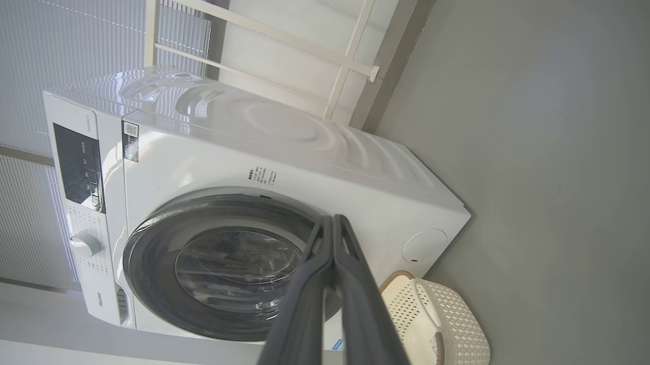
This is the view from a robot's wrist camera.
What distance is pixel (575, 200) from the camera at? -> 377 millimetres.
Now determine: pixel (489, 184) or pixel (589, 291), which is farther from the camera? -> Pixel (489, 184).
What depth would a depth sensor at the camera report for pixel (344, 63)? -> 1111 millimetres.
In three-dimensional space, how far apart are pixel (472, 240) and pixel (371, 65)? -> 930 millimetres.
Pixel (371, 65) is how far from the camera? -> 1172 millimetres.
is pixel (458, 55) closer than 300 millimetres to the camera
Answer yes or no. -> No.
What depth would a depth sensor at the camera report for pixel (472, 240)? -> 550 millimetres.
